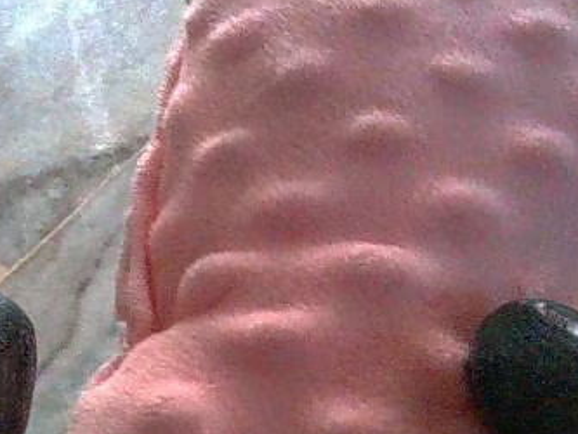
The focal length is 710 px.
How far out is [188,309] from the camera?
124mm

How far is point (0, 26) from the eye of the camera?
0.613 meters

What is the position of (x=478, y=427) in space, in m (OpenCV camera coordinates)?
(0.026, 0.029, 0.099)

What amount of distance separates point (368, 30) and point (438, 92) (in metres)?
0.018

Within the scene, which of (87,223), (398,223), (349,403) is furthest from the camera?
(87,223)

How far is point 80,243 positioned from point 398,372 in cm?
45.5

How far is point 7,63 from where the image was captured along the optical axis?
0.593 metres

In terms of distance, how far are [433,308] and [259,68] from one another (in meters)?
0.058

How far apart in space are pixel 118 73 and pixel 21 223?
0.181 meters

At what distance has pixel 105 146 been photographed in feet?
1.901

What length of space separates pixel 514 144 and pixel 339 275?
4.1 centimetres

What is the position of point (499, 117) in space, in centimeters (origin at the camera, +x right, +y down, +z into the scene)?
(3.6, -1.7, 12.9)

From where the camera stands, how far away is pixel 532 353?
3.55 inches

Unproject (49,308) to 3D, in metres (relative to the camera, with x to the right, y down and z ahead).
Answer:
(-0.170, 0.065, 0.486)

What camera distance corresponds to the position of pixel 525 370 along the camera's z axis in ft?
0.298

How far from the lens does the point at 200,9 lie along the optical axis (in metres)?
0.160

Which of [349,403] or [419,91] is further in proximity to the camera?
[419,91]

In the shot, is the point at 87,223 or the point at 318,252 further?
the point at 87,223

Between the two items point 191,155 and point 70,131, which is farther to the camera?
point 70,131

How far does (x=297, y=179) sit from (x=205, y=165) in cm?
1.9

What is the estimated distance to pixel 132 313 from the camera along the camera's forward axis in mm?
138

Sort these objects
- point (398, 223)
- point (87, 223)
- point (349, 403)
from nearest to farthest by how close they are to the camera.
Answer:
point (349, 403)
point (398, 223)
point (87, 223)

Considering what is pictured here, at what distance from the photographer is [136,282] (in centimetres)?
14.0
